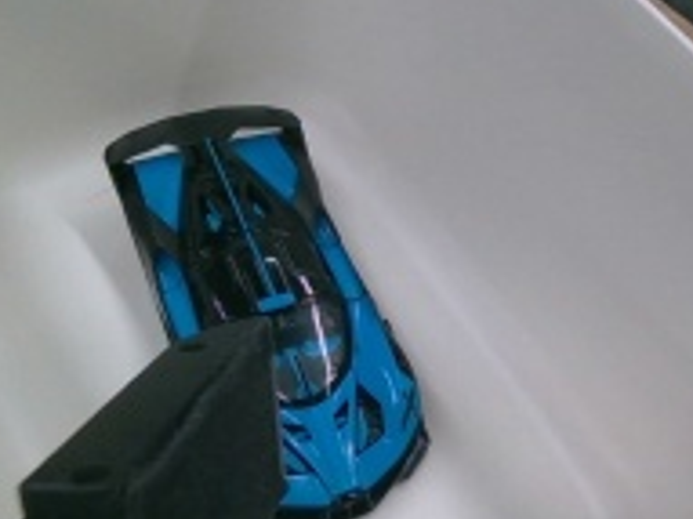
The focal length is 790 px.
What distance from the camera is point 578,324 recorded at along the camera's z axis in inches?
9.68

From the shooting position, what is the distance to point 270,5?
291mm

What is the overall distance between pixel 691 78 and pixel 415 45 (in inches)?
4.48

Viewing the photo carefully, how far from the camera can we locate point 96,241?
298 millimetres

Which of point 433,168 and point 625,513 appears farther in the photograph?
point 433,168

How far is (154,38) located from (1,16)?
0.04 metres

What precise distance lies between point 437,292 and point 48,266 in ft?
0.43

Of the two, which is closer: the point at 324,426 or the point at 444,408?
the point at 324,426

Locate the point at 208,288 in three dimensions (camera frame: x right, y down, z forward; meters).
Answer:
(-0.041, 0.009, 0.260)

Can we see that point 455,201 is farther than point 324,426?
Yes

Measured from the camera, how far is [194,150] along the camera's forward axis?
28.2 cm

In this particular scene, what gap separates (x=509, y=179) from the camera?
0.839ft

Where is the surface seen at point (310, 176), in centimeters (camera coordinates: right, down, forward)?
(-1.1, -2.9, 28.7)

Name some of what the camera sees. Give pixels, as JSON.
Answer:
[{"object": "blue toy car", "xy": [266, 317]}]

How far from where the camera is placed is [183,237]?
0.27 m

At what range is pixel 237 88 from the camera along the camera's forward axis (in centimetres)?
30.9

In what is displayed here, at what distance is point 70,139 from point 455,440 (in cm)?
16.8

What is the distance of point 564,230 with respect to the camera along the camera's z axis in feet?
0.79
